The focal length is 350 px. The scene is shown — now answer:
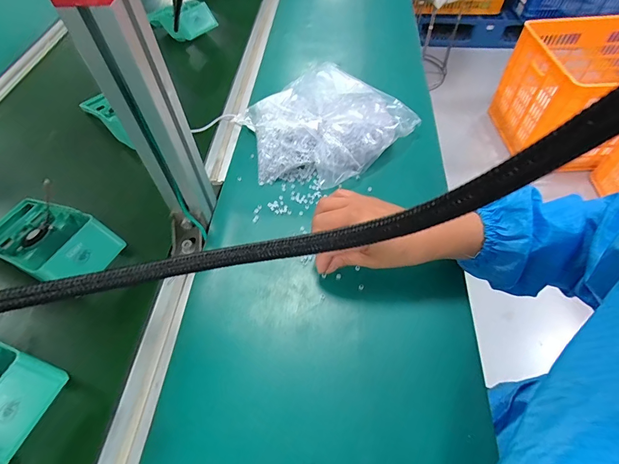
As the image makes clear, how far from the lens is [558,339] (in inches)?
41.90

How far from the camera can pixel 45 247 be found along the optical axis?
0.405 m

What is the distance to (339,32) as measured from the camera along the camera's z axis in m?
0.686

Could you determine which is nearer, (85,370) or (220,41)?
(85,370)

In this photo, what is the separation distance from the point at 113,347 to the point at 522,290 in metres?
0.438

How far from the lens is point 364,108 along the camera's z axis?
500 mm

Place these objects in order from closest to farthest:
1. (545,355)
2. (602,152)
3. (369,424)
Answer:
(369,424)
(545,355)
(602,152)

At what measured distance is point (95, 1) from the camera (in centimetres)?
22.5

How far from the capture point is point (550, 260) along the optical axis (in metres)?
0.339

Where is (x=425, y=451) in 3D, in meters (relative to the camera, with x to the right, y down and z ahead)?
(0.100, 0.190, 0.302)

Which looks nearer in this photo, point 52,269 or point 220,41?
point 52,269

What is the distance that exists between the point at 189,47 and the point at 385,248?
2.037 feet

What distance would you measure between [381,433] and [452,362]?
0.097 m

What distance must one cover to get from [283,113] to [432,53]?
1.890m

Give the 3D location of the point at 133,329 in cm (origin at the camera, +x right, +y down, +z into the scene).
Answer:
(-18.9, 10.5, 37.5)

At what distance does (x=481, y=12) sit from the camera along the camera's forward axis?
6.612ft

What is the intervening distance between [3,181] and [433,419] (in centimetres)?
66.8

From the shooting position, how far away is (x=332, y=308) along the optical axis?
0.373 metres

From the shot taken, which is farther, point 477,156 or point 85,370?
point 477,156

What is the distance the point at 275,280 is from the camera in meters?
0.384

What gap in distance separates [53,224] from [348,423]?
0.407 meters

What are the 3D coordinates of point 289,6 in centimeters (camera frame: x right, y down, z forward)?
(-4.5, -50.1, 77.5)

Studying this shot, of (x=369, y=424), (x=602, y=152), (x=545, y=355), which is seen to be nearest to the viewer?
(x=369, y=424)
